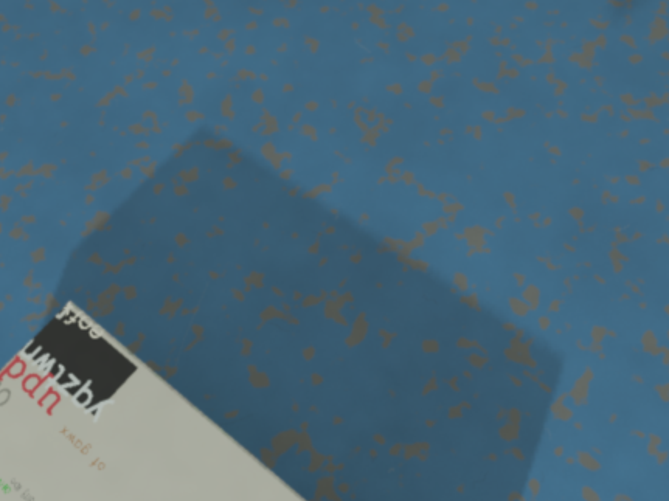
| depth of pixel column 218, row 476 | 16.1 centimetres |
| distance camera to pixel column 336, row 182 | 26.2 centimetres |
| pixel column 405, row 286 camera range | 23.9 centimetres |
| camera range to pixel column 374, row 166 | 26.6 centimetres |
